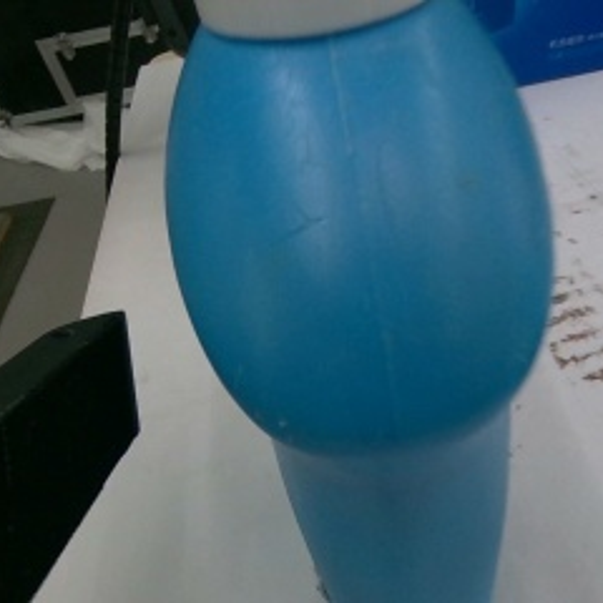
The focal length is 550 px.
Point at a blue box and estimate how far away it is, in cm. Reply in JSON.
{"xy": [561, 38], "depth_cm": 39.0}
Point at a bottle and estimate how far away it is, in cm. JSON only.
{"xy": [360, 227], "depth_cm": 6.0}
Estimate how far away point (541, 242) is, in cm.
6.7
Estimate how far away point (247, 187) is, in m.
0.064
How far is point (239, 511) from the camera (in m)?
0.206
